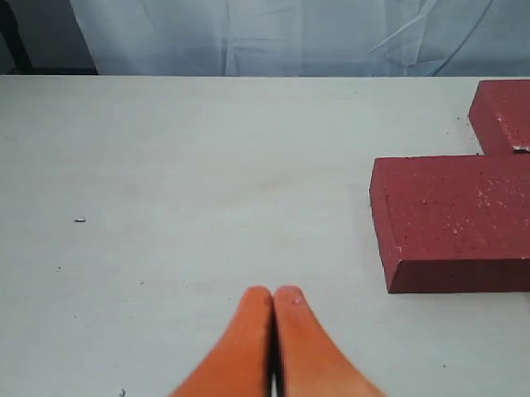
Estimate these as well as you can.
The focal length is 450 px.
How far is the brick @ (465, 222) laterally from where the fingertips are? Reply in plain English.

15.9 cm right, more or less.

How far does the hand have to reach forward to get level with the brick @ (465, 222)? Reply in plain English.

About 24.2 cm along the axis.

